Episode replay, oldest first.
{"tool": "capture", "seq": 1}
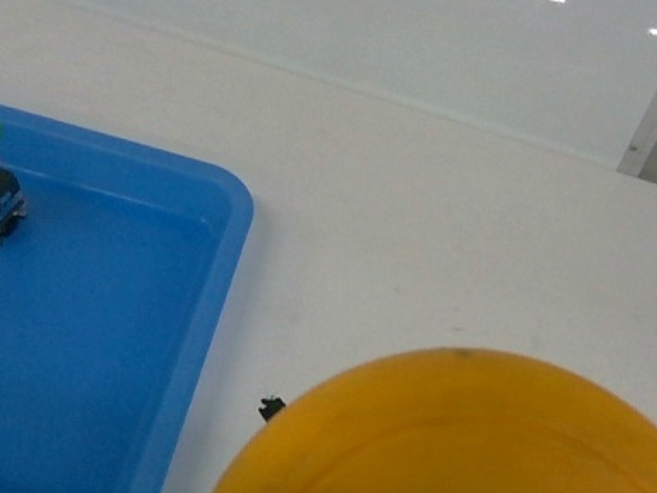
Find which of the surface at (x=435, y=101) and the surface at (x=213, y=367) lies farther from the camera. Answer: surface at (x=435, y=101)
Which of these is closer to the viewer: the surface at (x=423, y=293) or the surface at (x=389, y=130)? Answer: surface at (x=423, y=293)
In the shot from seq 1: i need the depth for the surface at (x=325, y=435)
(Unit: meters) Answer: 0.074
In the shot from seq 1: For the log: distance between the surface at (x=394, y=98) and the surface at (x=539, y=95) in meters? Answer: 0.118
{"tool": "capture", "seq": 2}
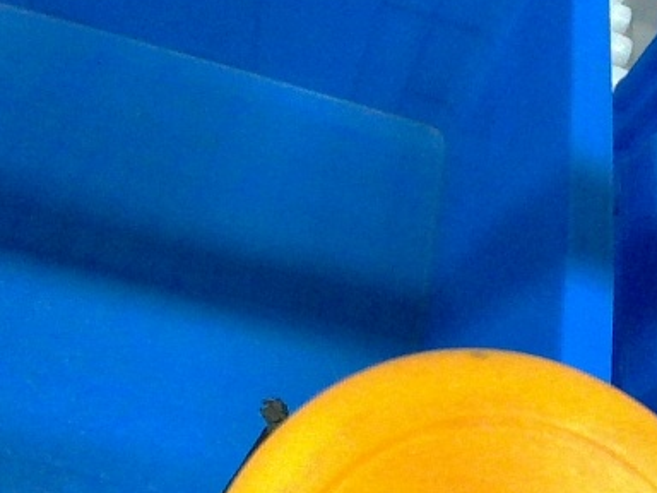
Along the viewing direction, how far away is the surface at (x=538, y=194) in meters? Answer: 0.252
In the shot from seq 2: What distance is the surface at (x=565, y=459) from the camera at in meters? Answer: 0.071
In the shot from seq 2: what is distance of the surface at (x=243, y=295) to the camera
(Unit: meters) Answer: 0.359
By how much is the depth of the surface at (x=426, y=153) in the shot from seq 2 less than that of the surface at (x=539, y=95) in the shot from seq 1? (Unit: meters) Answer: 0.150
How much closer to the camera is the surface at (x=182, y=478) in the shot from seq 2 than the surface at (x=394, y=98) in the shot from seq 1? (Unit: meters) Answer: 0.274
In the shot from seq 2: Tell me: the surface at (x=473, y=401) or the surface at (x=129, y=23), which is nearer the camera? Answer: surface at (x=473, y=401)
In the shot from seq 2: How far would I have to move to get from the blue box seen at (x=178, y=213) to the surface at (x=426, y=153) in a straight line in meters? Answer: 0.152
